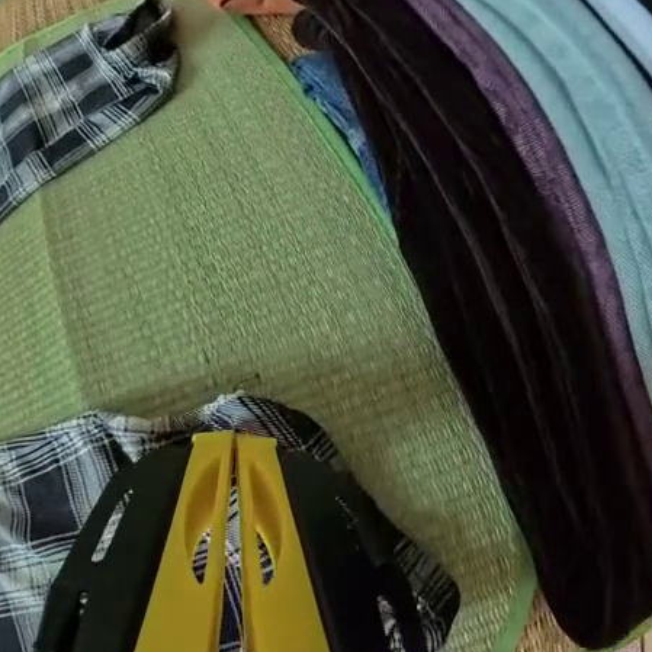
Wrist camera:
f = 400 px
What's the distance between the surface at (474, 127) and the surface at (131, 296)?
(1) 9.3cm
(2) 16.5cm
2

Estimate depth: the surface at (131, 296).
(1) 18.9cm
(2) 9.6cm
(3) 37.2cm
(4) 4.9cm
1

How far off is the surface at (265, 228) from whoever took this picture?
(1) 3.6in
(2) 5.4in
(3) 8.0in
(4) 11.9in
3

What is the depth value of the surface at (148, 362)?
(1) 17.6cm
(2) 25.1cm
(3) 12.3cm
1

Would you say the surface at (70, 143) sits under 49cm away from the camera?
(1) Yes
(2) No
1

